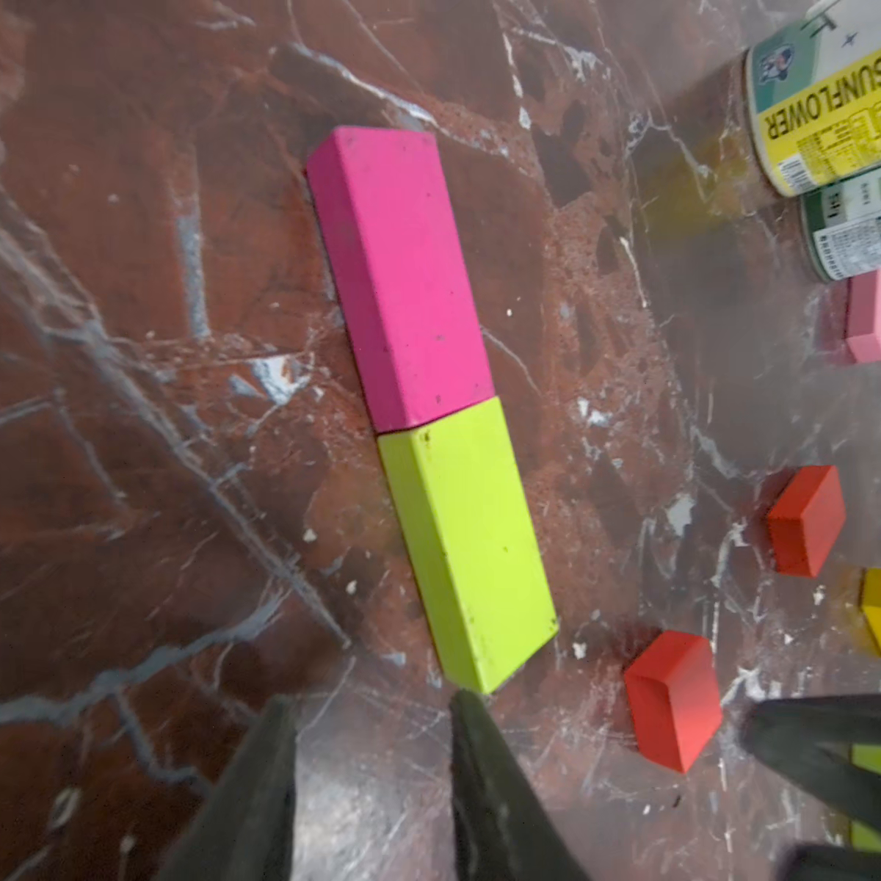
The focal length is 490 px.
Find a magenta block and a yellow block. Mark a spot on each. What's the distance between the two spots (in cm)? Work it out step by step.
Magenta block: pixel (374, 169), depth ≈ 10.5 cm
Yellow block: pixel (453, 475), depth ≈ 11.1 cm
Difference across the image ≈ 6.4 cm
Depth difference = 11.1 - 10.5 = 0.6 cm
Distance = sqrt(difference across the image^2 + depth difference^2) = sqrt(6.4^2 + 0.6^2) = 6.4 cm
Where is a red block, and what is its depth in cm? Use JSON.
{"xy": [673, 692], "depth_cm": 15.7}
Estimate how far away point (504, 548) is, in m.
0.119
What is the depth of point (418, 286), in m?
0.109
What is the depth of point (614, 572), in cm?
16.8
